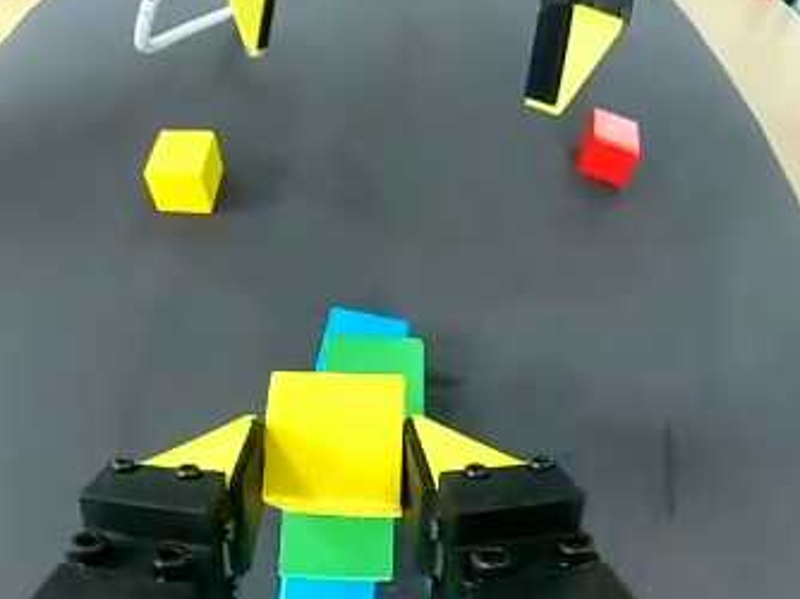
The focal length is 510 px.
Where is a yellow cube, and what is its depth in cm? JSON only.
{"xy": [183, 171], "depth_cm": 22.9}
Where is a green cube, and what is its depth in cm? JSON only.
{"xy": [322, 545], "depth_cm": 11.5}
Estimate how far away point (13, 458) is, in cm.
17.1
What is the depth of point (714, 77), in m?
0.356
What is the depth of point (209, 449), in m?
0.084
